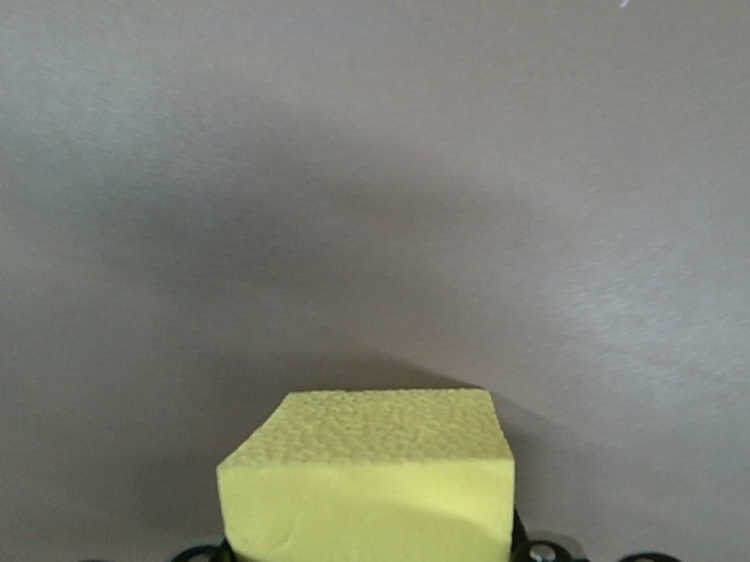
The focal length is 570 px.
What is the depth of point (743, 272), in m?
0.166
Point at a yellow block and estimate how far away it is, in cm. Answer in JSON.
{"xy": [369, 501], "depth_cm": 10.7}
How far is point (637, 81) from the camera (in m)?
0.164
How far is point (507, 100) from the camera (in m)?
0.166
